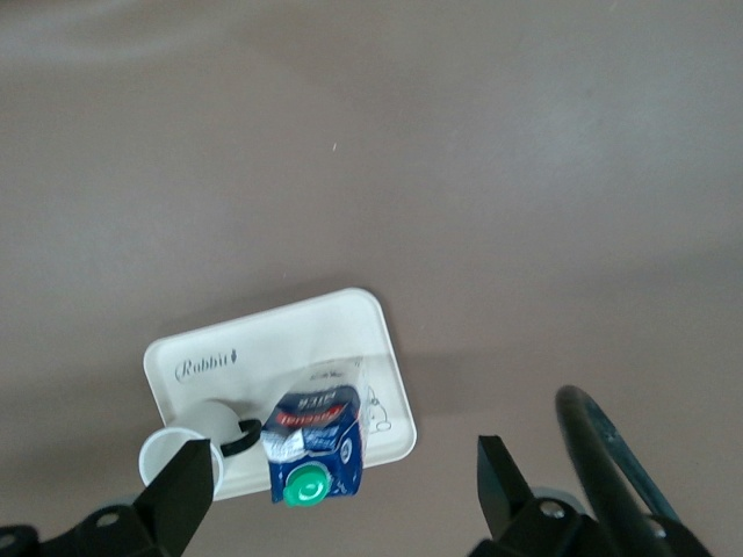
Q: Am I, at my fingertips, closer than 100 millimetres to the milk at (315, 436)?
[a] Yes
[b] No
A: [b]
Q: For alignment with the cup at (204, 422), would you move the gripper left or right?
[a] left
[b] right
A: [a]
Q: What distance along the pointing axis separates the jaws from the tray at (348, 325)?
[a] 370 millimetres
[b] 172 millimetres
A: [a]
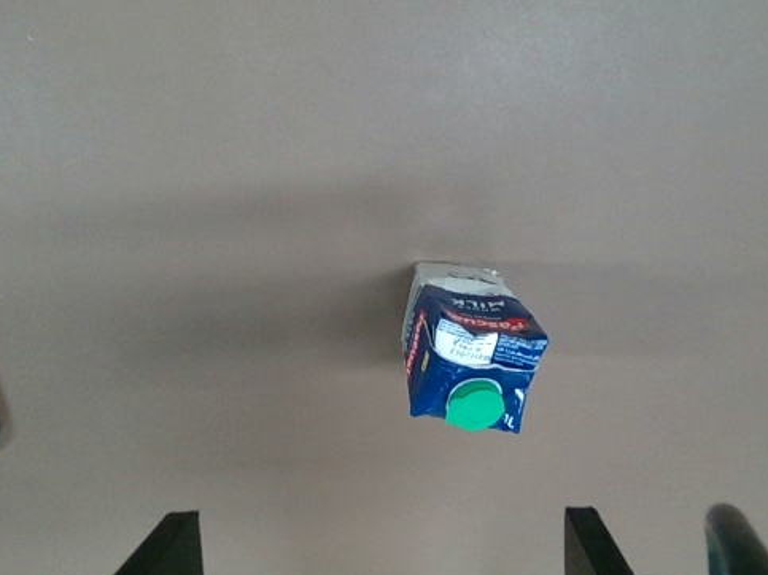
Q: Am I, at my fingertips, closer than 300 millimetres to the milk at (471, 348)?
[a] No
[b] Yes
A: [b]
